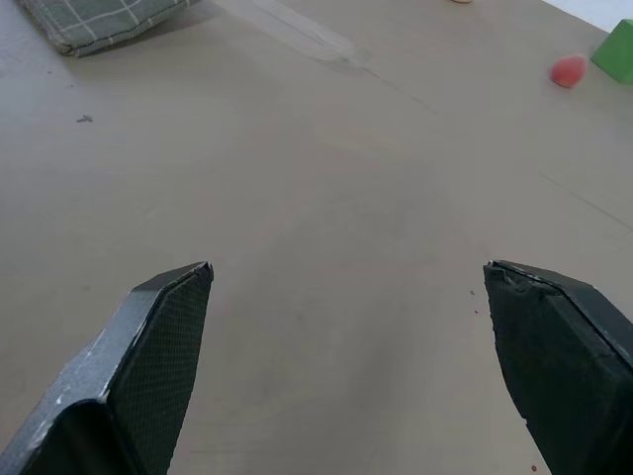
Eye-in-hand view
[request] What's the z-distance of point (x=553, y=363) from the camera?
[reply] approx. 6.9 cm
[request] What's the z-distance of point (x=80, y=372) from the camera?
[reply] approx. 5.8 cm
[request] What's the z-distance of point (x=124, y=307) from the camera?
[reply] approx. 6.9 cm
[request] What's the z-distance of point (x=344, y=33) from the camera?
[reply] approx. 37.9 cm
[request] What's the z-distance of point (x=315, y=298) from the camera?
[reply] approx. 18.3 cm
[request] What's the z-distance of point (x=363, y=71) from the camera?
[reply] approx. 34.3 cm
